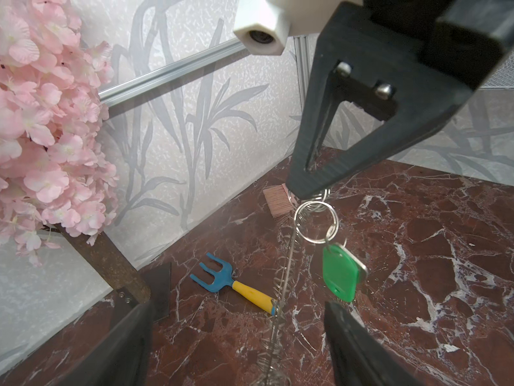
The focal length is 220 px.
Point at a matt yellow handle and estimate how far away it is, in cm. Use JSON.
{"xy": [261, 299], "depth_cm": 41.3}
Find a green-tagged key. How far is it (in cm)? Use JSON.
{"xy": [348, 272], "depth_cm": 13.0}
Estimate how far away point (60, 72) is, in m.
0.272
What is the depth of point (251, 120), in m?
0.732
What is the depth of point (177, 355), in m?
0.400
